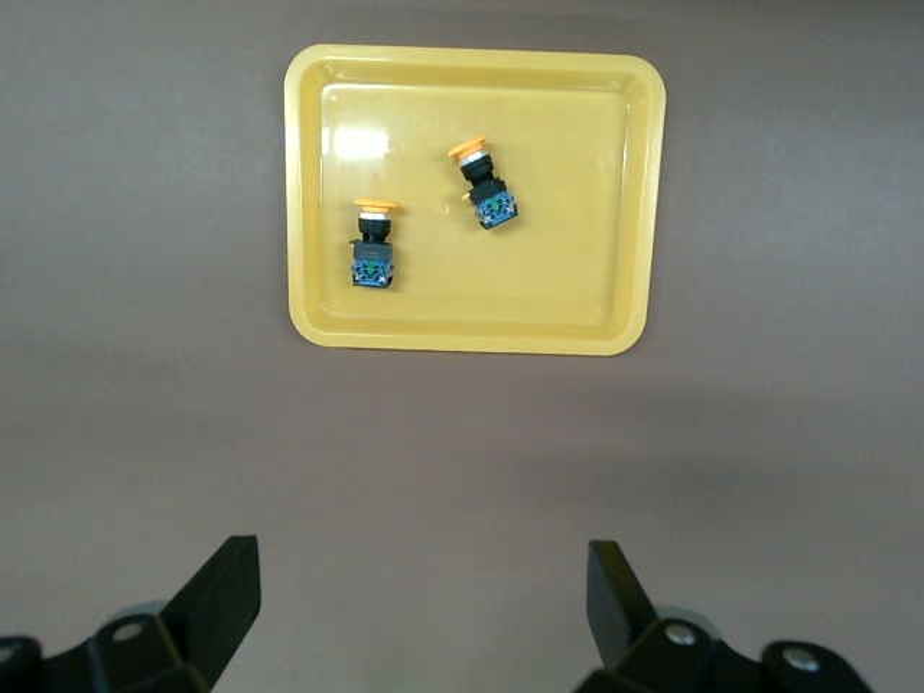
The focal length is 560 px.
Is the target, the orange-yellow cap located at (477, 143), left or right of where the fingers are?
Right, judging by the image.

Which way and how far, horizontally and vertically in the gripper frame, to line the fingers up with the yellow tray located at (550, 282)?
It's 9.7 cm to the right and 8.0 cm up.

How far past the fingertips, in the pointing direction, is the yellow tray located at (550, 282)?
39.1 cm more.

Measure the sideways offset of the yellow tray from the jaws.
9.7 cm to the right.

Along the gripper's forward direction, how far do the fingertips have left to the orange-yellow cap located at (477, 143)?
Still 35.6 cm.

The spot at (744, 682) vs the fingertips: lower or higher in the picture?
The spot at (744, 682) is lower in the picture.

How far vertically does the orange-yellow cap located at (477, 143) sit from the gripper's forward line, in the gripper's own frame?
20.2 cm up relative to the gripper axis.

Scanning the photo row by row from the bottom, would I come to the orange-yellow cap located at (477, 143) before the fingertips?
No.

